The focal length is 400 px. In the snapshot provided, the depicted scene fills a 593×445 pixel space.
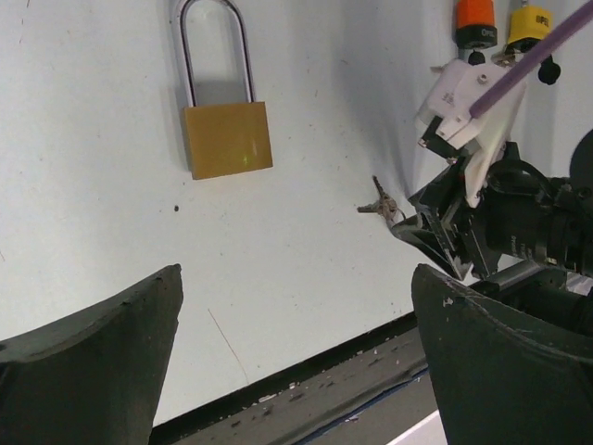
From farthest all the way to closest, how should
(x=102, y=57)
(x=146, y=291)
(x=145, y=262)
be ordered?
1. (x=145, y=262)
2. (x=102, y=57)
3. (x=146, y=291)

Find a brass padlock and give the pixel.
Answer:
[225, 139]

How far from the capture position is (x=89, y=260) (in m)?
0.238

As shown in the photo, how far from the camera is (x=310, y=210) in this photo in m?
0.322

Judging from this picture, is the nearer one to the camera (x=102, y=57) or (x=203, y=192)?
(x=102, y=57)

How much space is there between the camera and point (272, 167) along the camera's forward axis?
296 mm

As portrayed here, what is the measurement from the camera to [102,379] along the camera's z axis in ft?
0.290

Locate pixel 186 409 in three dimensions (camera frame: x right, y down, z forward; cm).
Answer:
(-8.0, 13.5, 28.8)

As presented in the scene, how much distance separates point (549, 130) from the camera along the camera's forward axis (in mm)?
513

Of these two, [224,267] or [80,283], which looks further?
[224,267]

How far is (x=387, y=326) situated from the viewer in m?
0.398

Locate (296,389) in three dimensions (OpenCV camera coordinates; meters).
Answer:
(0.000, 0.143, 0.340)

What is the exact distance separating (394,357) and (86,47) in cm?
36.9

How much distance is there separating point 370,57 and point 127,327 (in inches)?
11.84

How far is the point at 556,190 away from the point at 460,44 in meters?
0.205

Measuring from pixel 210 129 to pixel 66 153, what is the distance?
0.082 metres

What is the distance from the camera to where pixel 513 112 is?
0.230 m

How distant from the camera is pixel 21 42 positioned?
0.204 metres
